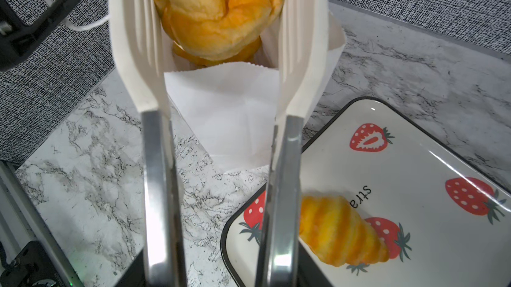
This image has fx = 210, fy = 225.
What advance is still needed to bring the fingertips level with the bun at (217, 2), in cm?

4.8 cm

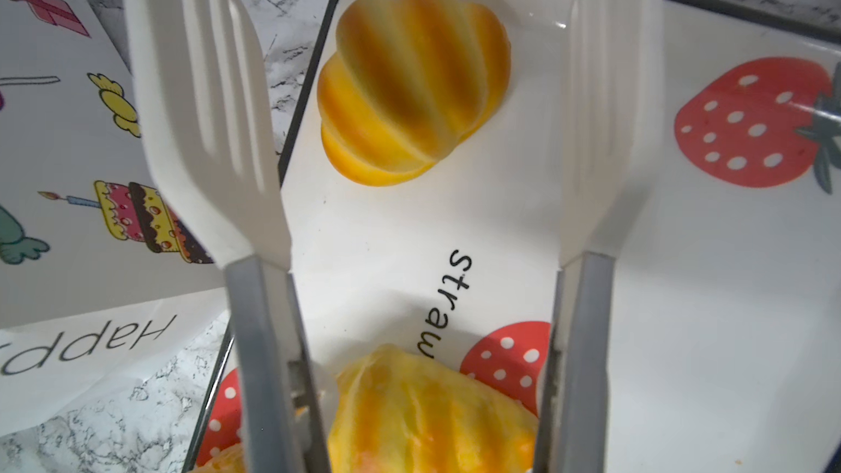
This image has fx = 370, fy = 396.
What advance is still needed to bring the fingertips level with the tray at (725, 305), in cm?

6.7 cm

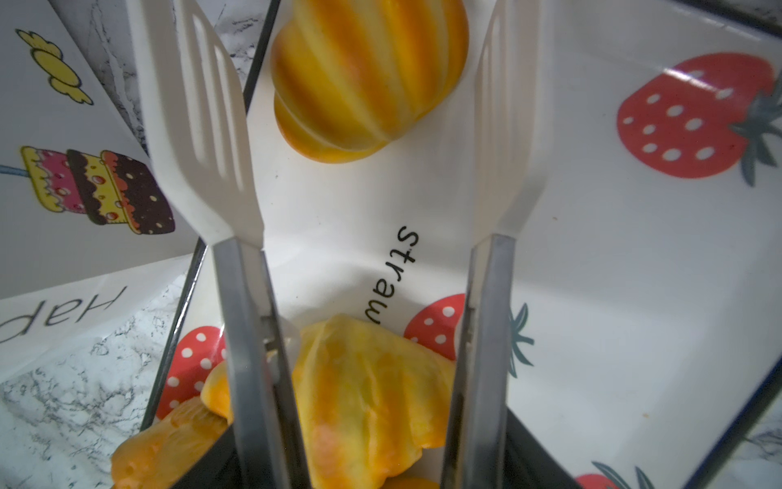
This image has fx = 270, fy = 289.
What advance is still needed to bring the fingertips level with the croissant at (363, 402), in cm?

1.1 cm

